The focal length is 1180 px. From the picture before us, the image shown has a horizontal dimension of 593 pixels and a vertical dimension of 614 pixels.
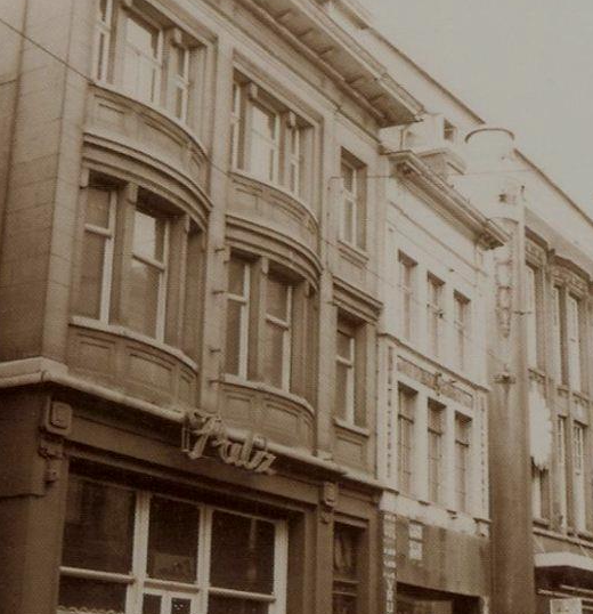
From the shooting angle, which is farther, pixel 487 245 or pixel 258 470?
pixel 487 245

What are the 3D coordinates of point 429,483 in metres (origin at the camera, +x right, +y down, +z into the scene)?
(2.88, 3.82, 25.54)

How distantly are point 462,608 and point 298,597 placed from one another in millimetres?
7510

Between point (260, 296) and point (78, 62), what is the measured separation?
16.9 ft

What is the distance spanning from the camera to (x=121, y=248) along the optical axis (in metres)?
16.9

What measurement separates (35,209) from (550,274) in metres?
20.9

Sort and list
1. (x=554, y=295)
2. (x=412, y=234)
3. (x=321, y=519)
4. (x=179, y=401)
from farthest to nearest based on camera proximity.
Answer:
(x=554, y=295), (x=412, y=234), (x=321, y=519), (x=179, y=401)

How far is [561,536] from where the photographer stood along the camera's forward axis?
32.0 m

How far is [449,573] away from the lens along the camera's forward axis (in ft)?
82.9

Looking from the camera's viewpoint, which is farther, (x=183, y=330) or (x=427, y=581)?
(x=427, y=581)

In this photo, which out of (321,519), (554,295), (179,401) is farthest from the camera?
(554,295)

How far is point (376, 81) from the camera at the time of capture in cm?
2391

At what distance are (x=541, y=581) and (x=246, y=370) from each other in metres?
13.4

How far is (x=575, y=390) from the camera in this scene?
34590mm

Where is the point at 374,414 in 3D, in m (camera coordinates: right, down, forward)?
(1.54, 2.13, 23.29)

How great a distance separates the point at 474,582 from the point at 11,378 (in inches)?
566

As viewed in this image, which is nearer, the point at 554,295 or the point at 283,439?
the point at 283,439

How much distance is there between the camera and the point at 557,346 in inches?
1339

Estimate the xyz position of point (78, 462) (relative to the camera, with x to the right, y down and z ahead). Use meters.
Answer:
(-2.99, 2.13, 16.09)

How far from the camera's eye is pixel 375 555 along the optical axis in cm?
2254

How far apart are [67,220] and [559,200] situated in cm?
2298

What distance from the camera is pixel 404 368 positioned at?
2484 cm

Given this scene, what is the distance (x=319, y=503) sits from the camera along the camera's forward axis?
2075 cm
